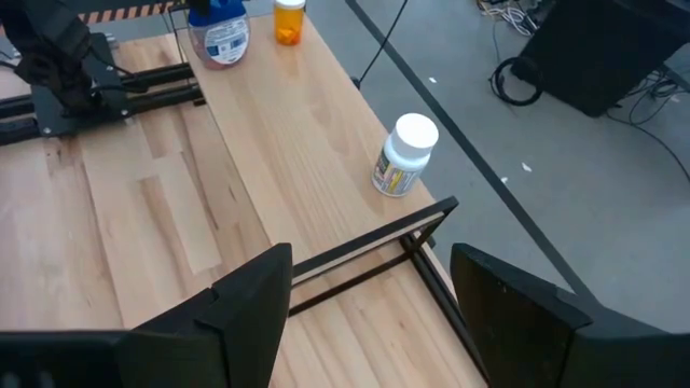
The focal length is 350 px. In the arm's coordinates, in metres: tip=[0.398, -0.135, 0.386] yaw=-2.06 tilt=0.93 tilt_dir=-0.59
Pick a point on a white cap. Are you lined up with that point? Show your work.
White cap: at (415, 133)
Where the gripper would land if lowered straight down: (307, 378)
Gap right in the picture ≈ 0.082 m
Gap up in the picture ≈ 0.195 m
Picture right, in the arm's axes = (cos(yaw), sin(yaw)) = (cos(-2.06), sin(-2.06)) = (-0.470, -0.883)
Picture up, in the arm's axes = (-sin(yaw), cos(yaw)) = (0.883, -0.470)
Move = gap right × picture right + gap up × picture up = 0.082 × (-0.470, -0.883) + 0.195 × (0.883, -0.470) = (0.134, -0.164) m
New position = tip + move = (0.398, -0.135) + (0.134, -0.164) = (0.532, -0.299) m
Distance to move = √(0.134² + (-0.164)²) = 0.212 m
Lined up (within 0.02 m)? 0.212 ≥ 0.02, so no
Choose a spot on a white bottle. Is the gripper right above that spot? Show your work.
White bottle: at (405, 152)
Where the gripper would land if lowered straight down: (307, 378)
Gap right in the picture ≈ 0.075 m
Gap up in the picture ≈ 0.182 m
Picture right, in the arm's axes = (cos(yaw), sin(yaw)) = (cos(-2.06), sin(-2.06)) = (-0.470, -0.883)
Picture up, in the arm's axes = (-sin(yaw), cos(yaw)) = (0.883, -0.470)
Move = gap right × picture right + gap up × picture up = 0.075 × (-0.470, -0.883) + 0.182 × (0.883, -0.470) = (0.125, -0.152) m
New position = tip + move = (0.398, -0.135) + (0.125, -0.152) = (0.523, -0.287) m
Distance to move = √(0.125² + (-0.152)²) = 0.197 m
Lined up (within 0.02 m)? 0.197 ≥ 0.02, so no
